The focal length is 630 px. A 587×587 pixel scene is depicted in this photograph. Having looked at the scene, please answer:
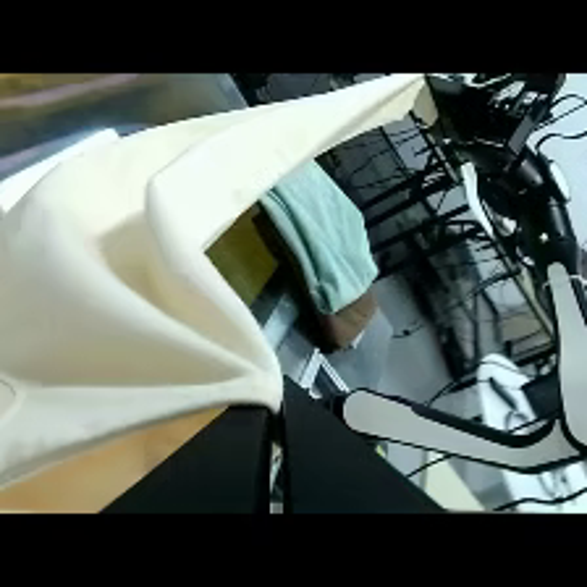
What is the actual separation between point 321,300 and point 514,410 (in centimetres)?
99.3

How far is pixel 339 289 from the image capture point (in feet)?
3.437

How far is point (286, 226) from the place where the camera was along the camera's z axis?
1.014 meters

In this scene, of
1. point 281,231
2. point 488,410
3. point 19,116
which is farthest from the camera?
point 488,410

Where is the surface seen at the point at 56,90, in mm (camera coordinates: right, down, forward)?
(-267, -263, 773)

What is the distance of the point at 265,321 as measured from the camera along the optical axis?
3.196 feet

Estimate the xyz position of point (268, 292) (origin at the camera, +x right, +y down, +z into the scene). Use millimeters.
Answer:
(-8, -18, 1018)

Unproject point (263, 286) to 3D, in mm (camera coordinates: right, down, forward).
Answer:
(-16, -26, 1011)

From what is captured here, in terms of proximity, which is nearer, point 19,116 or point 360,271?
point 19,116

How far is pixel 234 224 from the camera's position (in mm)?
1016

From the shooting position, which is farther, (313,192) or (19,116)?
(313,192)

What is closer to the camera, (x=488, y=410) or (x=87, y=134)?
(x=87, y=134)

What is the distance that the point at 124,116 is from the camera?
869 millimetres

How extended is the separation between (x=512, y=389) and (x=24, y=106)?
5.169 ft

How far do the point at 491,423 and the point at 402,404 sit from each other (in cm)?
93.2

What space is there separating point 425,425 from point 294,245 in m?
0.389

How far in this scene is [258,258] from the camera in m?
1.033

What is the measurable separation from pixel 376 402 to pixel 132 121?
0.508 metres

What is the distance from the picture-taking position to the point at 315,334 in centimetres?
106.2

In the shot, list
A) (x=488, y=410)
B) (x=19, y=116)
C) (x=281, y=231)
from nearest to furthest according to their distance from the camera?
(x=19, y=116), (x=281, y=231), (x=488, y=410)

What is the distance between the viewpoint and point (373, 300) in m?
1.183

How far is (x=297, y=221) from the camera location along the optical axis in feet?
3.352

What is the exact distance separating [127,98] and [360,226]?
1.499 feet
